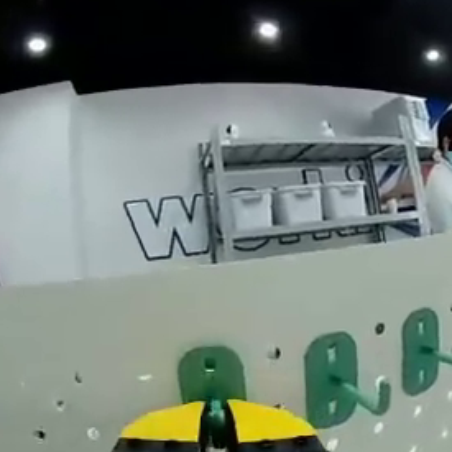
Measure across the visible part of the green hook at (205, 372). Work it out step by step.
Real span ≈ 2.6 cm
Edge pixels: (177, 374), (243, 371)
Span in pixels = sqrt((243 - 177)^2 + (374 - 371)^2) = 66 px
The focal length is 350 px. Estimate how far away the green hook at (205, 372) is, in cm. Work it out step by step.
Distance from the camera = focal length * real span / span in pixels = 350 * 2.6 / 66 = 13.8 cm
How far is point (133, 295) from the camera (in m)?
0.128
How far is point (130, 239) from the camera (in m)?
2.529
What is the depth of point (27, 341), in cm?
12.1
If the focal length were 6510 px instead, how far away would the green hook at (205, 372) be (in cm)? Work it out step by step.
Distance from the camera = focal length * real span / span in pixels = 6510 * 2.6 / 66 = 256.5 cm
